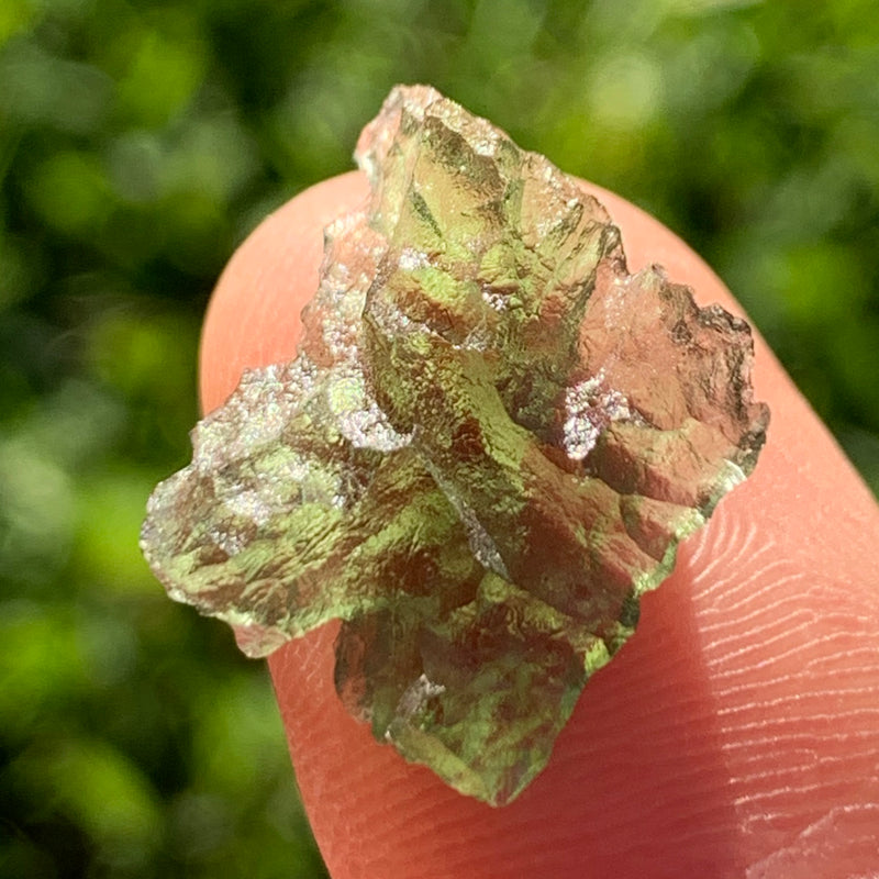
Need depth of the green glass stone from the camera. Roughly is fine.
The camera is 5cm from the green glass stone.
